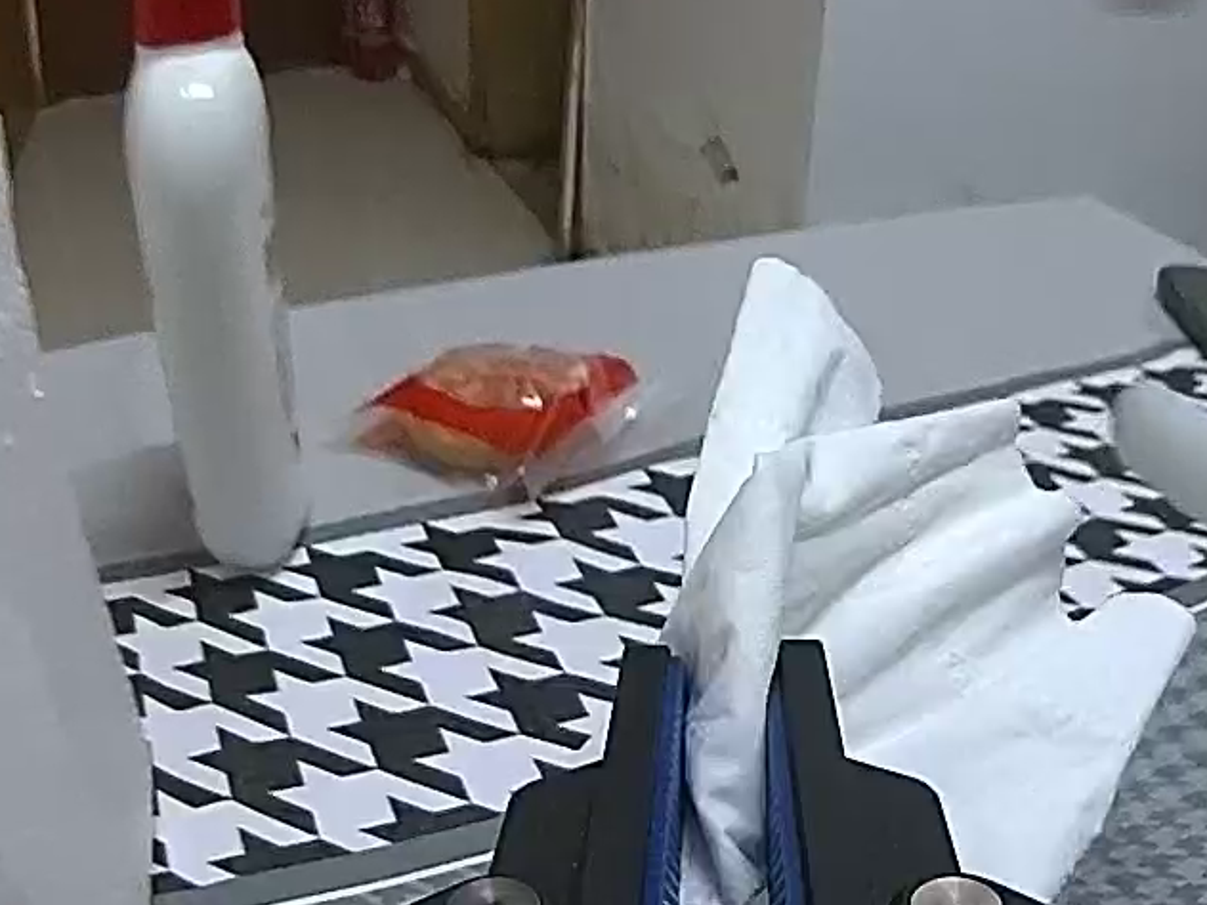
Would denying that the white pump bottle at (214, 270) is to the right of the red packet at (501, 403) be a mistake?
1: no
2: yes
1
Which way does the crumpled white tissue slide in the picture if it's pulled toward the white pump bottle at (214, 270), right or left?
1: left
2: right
1
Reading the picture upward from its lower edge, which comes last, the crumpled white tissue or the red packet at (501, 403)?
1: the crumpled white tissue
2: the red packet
2
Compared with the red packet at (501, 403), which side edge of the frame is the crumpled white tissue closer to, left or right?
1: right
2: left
1
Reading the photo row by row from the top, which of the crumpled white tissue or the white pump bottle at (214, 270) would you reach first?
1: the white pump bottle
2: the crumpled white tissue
1
